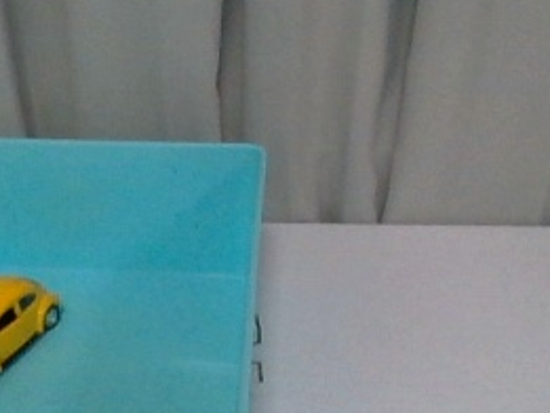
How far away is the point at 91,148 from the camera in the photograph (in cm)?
55.9

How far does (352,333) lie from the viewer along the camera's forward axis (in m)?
0.551

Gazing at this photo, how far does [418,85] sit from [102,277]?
264 mm

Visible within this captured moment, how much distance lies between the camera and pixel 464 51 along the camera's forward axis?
59.4 centimetres

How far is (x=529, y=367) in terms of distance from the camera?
1.718 ft

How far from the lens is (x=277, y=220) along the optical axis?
66.3cm

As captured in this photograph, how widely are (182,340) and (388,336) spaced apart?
13.4 centimetres

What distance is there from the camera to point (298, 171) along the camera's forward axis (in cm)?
63.8

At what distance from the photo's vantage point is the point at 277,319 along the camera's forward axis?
0.565m

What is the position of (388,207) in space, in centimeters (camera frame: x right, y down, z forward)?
(8.9, 0.2, 67.3)

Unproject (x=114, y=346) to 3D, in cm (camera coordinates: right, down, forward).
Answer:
(-10.1, 8.9, 52.4)

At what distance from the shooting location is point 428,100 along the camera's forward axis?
0.612 m

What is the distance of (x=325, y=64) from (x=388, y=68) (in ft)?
0.156

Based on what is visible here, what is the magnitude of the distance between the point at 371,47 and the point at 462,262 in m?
0.176

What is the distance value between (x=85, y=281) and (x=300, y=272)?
0.156 meters

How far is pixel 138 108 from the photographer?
60.3 cm

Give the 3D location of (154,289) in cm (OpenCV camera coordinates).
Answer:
(-8.5, 5.9, 58.6)

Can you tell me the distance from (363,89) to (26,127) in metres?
0.247

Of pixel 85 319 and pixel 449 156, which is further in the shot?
pixel 449 156
